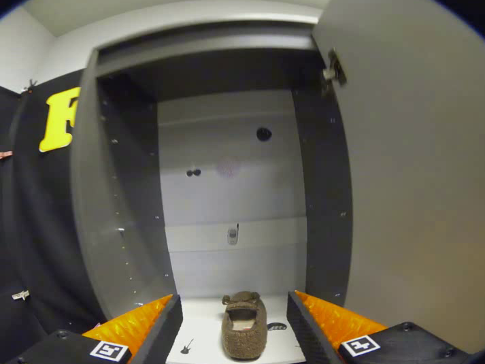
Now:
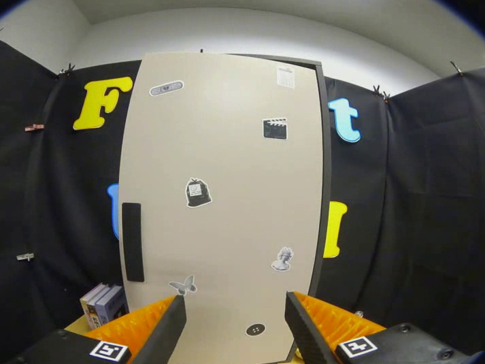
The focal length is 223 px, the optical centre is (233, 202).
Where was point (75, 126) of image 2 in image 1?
[41, 147]
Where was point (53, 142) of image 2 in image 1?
[23, 169]
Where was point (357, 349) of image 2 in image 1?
on the gripper
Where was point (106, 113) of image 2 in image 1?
[72, 128]
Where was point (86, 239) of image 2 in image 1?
[75, 271]
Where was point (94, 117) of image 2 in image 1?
[60, 134]
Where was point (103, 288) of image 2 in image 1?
hidden
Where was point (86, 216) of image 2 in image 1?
[70, 246]
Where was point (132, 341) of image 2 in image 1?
on the gripper
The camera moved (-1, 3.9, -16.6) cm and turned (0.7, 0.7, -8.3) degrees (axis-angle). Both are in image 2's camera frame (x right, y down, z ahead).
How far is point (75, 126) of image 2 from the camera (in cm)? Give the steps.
Same point in image 1: (41, 147)
Lens distortion: too large to triangulate
Estimated depth ≈ 80.7 cm
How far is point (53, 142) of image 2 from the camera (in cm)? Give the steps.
Same point in image 1: (23, 169)
Lens distortion: too large to triangulate
Estimated depth ≈ 77.4 cm
